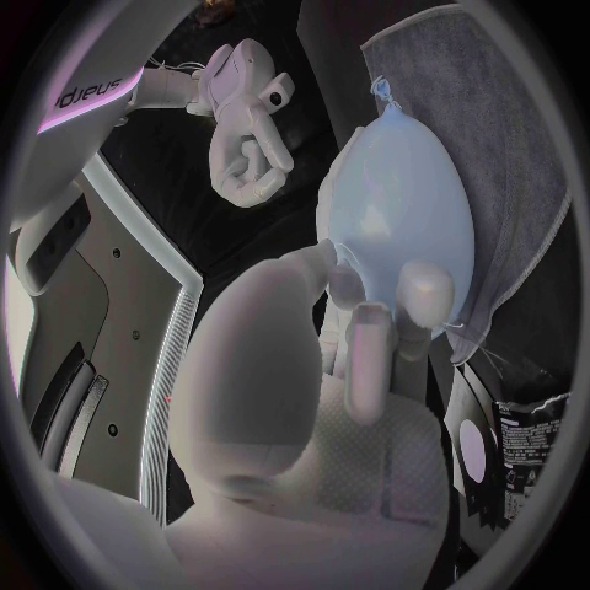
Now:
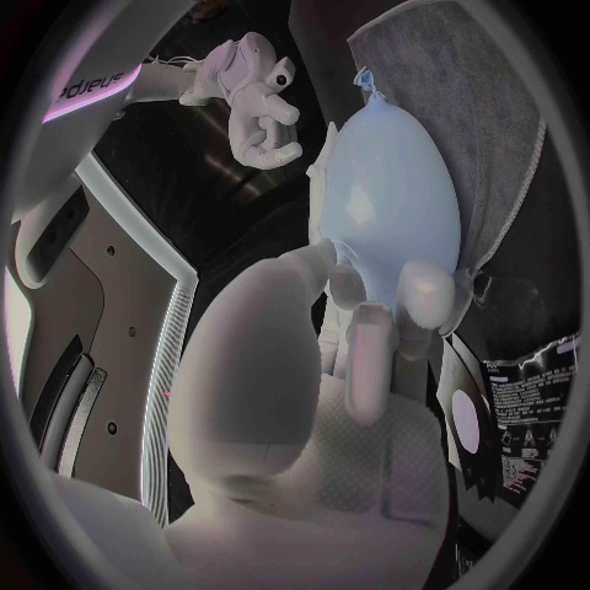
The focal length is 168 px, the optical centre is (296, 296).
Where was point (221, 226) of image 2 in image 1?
[228, 233]
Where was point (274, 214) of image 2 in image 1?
[281, 223]
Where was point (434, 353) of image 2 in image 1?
[443, 377]
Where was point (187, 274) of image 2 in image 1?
[192, 280]
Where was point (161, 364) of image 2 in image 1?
[164, 370]
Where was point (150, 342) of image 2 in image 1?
[154, 346]
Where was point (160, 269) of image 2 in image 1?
[165, 274]
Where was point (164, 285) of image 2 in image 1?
[169, 290]
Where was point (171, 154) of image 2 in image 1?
[178, 159]
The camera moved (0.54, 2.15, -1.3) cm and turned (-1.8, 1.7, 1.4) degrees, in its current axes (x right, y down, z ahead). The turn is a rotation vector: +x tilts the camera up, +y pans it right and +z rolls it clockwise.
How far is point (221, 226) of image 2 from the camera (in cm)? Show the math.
Match in image 1: (228, 233)
Lens distortion: too large to triangulate
Estimated depth ≈ 122.0 cm
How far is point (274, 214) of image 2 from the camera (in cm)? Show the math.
Match in image 1: (281, 223)
Lens distortion: too large to triangulate
Estimated depth ≈ 123.8 cm
